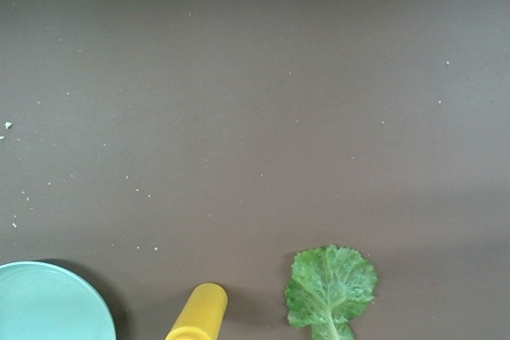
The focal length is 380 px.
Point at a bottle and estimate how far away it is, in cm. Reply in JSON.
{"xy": [192, 337], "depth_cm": 35.4}
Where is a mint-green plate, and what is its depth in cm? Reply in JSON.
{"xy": [45, 337], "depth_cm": 49.7}
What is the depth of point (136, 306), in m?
0.50
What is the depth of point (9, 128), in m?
0.46
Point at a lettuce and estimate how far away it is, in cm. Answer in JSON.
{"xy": [332, 283], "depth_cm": 48.0}
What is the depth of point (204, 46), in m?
0.44
